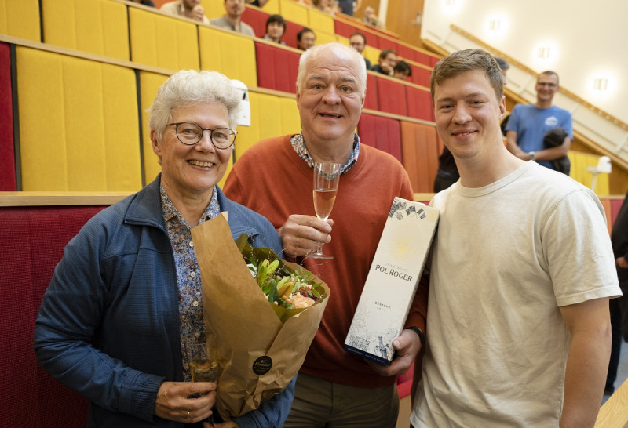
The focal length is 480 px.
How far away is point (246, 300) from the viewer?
608 mm

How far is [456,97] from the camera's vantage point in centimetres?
83

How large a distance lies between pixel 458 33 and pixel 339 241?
21.8 ft

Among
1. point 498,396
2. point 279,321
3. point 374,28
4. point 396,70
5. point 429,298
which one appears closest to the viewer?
point 279,321

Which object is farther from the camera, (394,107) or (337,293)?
(394,107)

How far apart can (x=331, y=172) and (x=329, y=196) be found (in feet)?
0.14

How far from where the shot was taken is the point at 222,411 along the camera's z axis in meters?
0.72

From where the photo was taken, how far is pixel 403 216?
35.4 inches

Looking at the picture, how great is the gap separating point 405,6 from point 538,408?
24.9ft

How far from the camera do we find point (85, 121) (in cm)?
156

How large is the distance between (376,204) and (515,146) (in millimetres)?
2262

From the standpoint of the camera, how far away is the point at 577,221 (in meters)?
0.71

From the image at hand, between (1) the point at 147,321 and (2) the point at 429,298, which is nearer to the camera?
(1) the point at 147,321

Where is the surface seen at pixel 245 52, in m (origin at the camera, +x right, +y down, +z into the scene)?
(-0.36, -0.85, 2.53)

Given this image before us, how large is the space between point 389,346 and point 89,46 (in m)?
1.91

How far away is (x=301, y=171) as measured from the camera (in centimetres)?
103

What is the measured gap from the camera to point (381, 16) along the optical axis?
25.4 ft

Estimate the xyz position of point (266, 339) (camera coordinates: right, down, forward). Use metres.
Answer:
(-0.06, 0.17, 0.63)

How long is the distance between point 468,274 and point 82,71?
4.52 feet

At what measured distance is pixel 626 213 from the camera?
71.4 inches

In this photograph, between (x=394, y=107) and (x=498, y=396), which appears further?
(x=394, y=107)

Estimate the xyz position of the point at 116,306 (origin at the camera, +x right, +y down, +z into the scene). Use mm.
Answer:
(-293, 138, 711)

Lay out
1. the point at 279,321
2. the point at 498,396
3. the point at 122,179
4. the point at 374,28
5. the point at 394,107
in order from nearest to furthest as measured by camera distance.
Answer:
the point at 279,321 → the point at 498,396 → the point at 122,179 → the point at 394,107 → the point at 374,28
